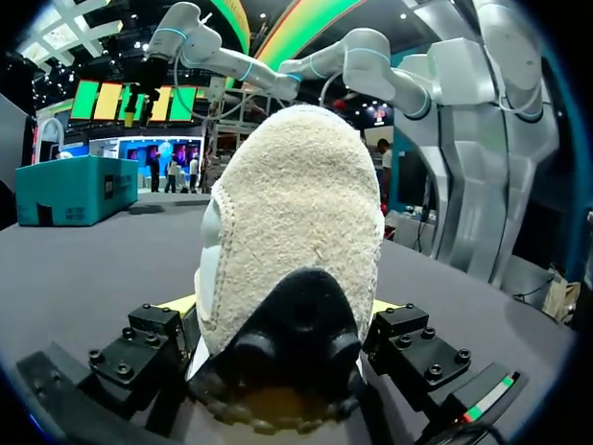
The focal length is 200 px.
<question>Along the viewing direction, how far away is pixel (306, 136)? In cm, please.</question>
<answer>The camera is 6.4 cm from pixel (306, 136).</answer>
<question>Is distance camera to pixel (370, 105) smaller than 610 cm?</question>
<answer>Yes</answer>
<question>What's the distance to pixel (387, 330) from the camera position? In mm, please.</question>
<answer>Around 67 mm.</answer>
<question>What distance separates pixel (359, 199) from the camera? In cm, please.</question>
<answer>It's roughly 6.6 cm from the lens.</answer>
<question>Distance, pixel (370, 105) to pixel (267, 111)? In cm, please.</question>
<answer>Around 305.0 cm.</answer>
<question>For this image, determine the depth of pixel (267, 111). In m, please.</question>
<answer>Pixel (267, 111) sits about 2.192 m away.</answer>
